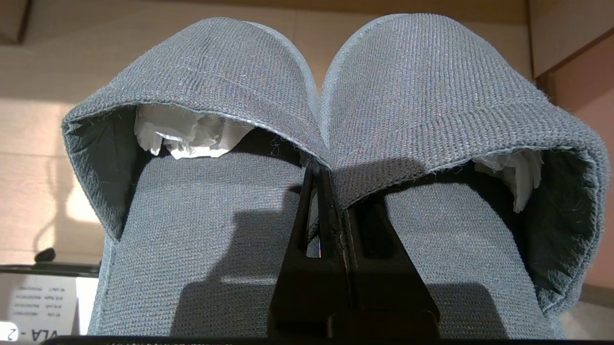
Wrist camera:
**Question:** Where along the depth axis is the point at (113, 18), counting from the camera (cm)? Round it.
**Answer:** 67

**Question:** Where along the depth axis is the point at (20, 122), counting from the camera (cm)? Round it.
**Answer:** 65

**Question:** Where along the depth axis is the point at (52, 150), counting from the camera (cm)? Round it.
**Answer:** 64

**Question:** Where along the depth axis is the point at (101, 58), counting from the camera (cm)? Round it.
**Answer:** 66

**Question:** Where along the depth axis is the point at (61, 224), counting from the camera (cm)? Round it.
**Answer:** 62

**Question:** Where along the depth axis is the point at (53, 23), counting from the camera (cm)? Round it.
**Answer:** 68

